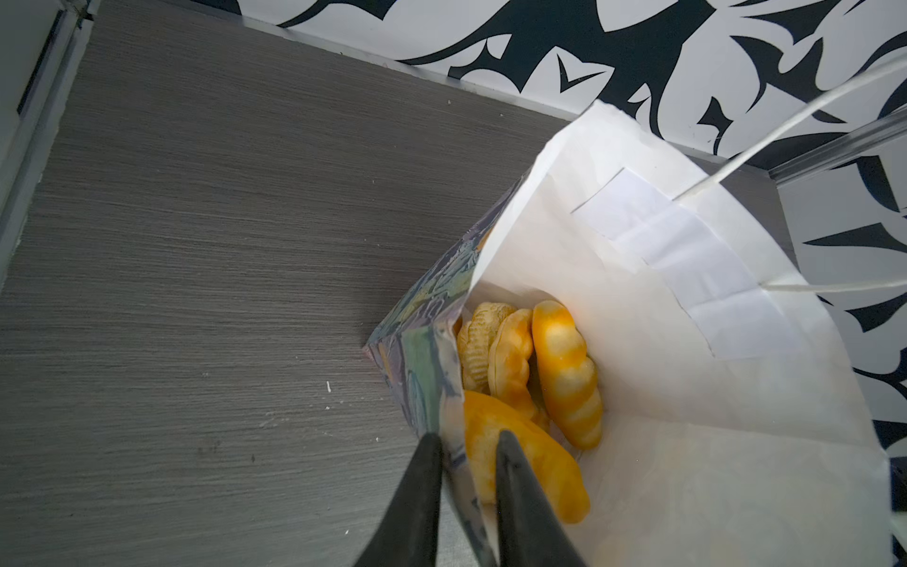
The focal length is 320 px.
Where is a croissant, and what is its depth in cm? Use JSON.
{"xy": [568, 374], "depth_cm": 24.2}
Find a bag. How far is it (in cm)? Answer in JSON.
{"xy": [706, 313], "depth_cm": 17.2}
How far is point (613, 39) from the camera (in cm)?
38.5
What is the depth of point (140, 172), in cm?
29.0
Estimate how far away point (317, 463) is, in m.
0.28
